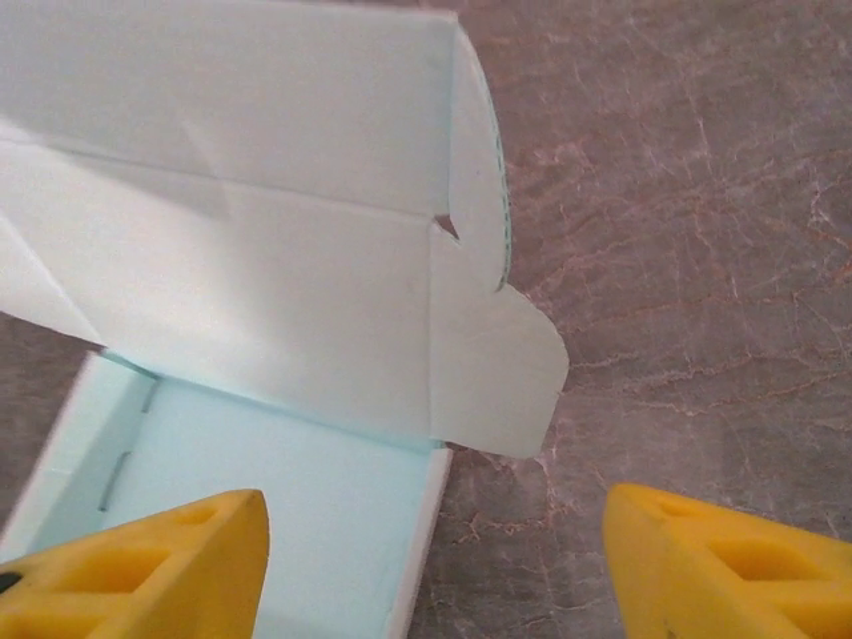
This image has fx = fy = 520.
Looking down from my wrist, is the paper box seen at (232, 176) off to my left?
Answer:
Yes
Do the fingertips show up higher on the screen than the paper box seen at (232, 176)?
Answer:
No
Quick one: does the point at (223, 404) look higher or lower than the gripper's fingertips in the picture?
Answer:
Higher
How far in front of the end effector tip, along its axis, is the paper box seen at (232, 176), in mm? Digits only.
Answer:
54
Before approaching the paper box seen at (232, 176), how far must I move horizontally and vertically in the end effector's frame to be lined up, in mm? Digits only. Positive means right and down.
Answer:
(-47, -49)
